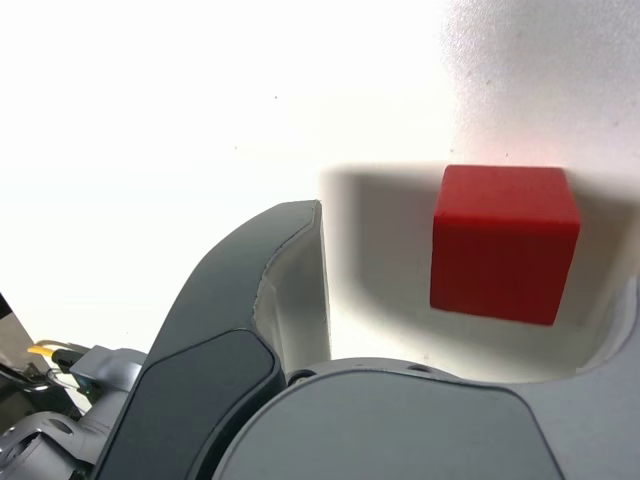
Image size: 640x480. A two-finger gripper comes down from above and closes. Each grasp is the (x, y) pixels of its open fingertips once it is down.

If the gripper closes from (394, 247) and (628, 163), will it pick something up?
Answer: Yes

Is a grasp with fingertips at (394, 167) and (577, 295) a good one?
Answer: Yes

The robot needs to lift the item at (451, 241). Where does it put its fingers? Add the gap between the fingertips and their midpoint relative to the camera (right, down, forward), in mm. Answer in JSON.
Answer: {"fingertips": [[411, 218], [593, 233]], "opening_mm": 62, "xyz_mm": [66, -6, 144]}

